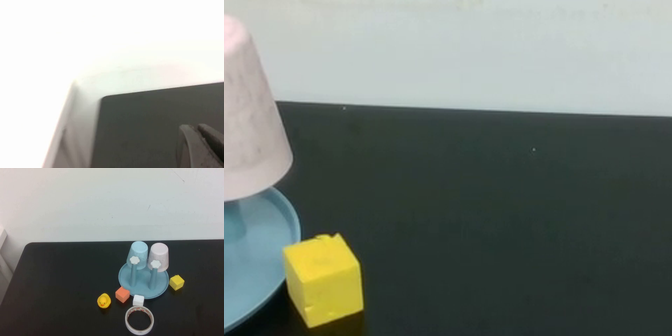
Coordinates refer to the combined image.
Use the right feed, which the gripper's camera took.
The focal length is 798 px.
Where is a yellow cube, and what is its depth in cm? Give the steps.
Location: (323, 279)
Endpoints: (312, 238), (336, 322)
Apparent size = sqrt((336 - 312)^2 + (322 - 238)^2) = 87 px
Actual size: about 4.4 cm
Depth = focal length * actual size / apparent size = 798 * 4.4 / 87 = 40.4 cm
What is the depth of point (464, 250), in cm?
43.7
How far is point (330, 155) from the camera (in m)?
0.51
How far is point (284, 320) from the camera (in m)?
0.40
